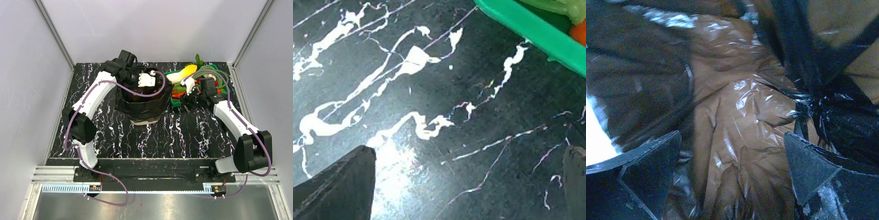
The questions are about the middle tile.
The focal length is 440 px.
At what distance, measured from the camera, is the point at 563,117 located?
0.902 feet

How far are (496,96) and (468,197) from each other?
66 millimetres

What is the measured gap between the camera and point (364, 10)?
0.917ft

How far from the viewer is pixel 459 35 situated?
27.6cm

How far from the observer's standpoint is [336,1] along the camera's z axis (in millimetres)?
280

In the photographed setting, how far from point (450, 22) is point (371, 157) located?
0.149 m

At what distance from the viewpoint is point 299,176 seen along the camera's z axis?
0.290m

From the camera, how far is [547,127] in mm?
276

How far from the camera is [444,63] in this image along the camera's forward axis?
27.8 centimetres

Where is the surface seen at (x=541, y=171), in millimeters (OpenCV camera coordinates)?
(66, 39, 278)

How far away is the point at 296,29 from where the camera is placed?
28.3 cm

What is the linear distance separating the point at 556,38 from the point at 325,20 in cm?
14.8

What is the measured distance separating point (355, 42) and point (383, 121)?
0.174 ft

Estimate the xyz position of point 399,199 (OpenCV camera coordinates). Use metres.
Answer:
(-0.025, 0.057, 0.286)

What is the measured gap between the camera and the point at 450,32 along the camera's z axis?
0.908 ft

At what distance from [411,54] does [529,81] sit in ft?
0.250

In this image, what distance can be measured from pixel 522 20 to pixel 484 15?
0.064 metres

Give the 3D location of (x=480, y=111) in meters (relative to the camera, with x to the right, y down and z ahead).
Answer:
(0.027, 0.001, 0.278)
